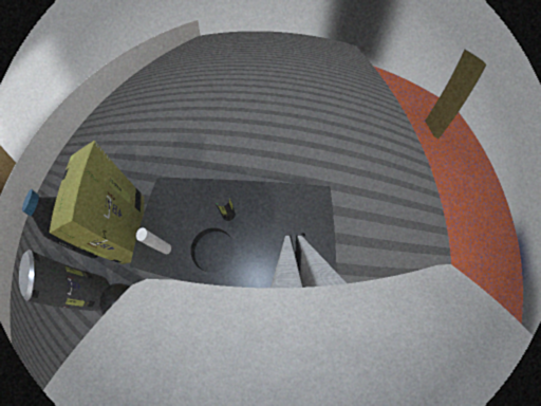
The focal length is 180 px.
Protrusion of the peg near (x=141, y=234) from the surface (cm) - 4.5 centimetres
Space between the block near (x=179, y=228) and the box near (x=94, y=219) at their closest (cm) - 0.9 centimetres
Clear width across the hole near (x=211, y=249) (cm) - 4.4 centimetres
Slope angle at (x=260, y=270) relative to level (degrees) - 0 deg
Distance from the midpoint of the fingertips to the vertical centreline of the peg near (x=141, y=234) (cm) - 11.6 centimetres
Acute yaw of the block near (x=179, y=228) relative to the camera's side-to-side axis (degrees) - 4 deg
